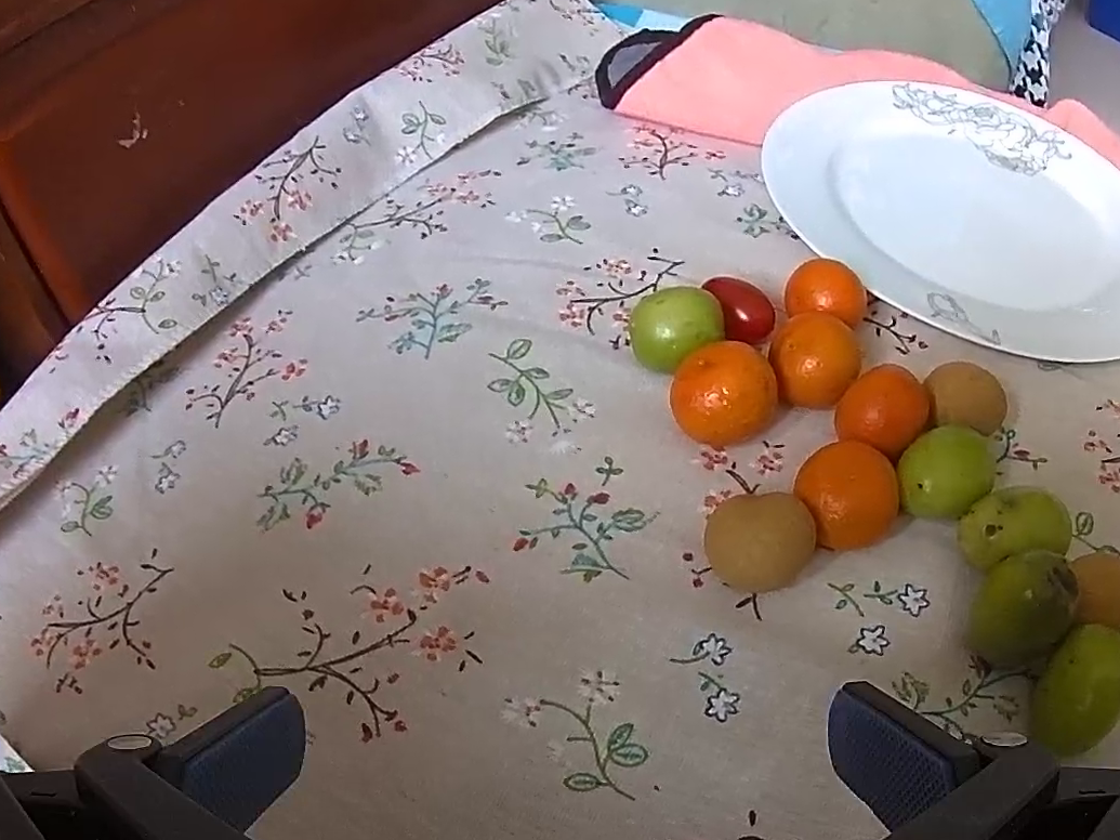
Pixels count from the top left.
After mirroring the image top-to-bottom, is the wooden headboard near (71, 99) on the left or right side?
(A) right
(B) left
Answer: (B) left
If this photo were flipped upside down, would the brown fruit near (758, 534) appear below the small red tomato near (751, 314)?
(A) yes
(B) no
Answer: (B) no
